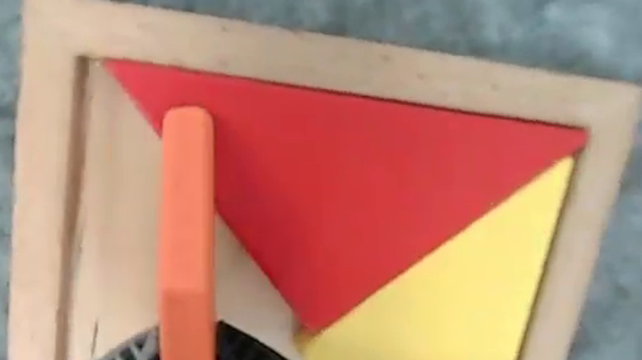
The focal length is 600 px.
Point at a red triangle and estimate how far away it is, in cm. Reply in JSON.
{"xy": [346, 174], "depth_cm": 12.1}
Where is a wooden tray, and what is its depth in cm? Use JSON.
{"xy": [40, 215], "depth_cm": 11.8}
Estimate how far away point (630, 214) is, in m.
0.14
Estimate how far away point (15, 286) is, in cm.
12.1
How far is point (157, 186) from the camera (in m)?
0.13
